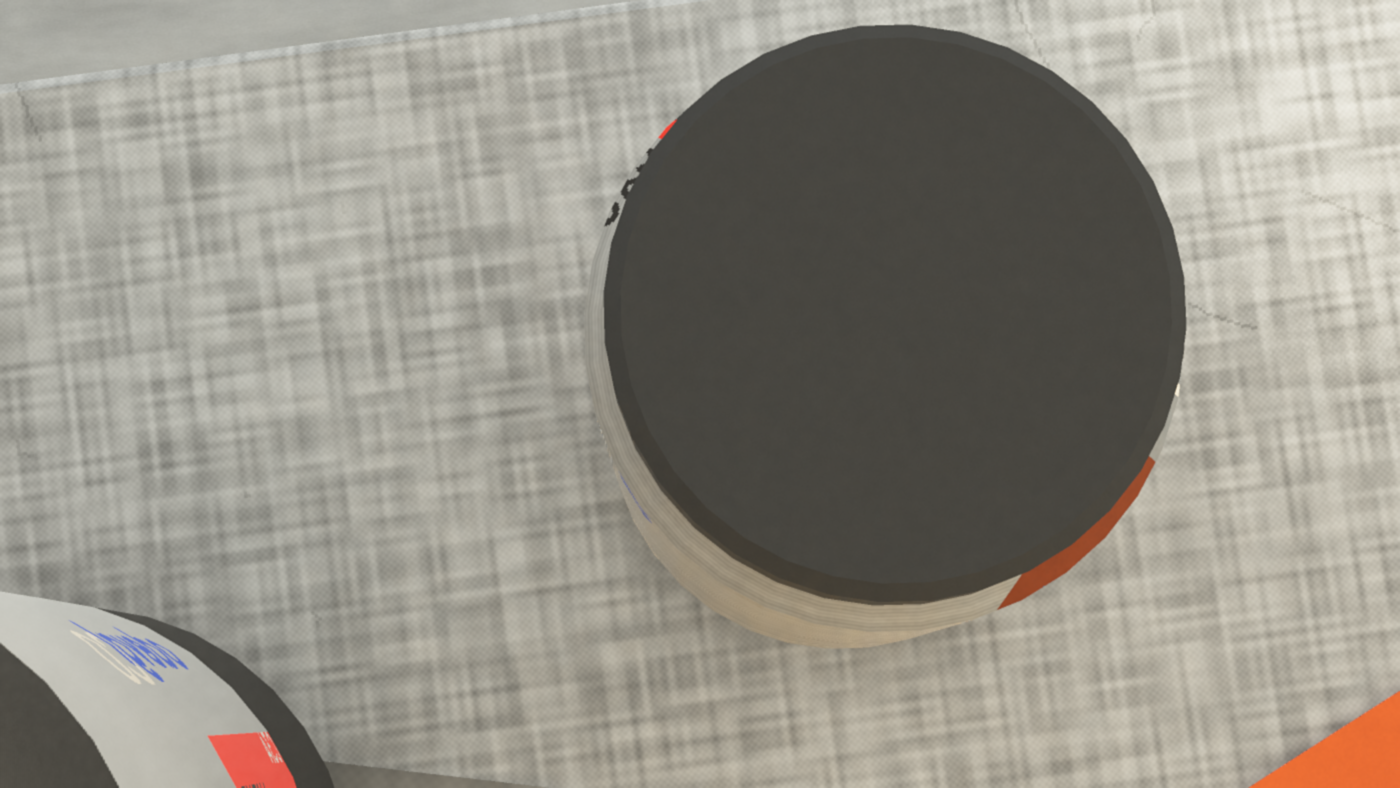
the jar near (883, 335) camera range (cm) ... 31.6
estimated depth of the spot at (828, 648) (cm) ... 43.2
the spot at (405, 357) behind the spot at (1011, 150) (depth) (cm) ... 12.6
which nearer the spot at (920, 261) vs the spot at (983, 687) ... spot at (920, 261)
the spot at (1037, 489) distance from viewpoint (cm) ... 31.4
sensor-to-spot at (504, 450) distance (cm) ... 44.3
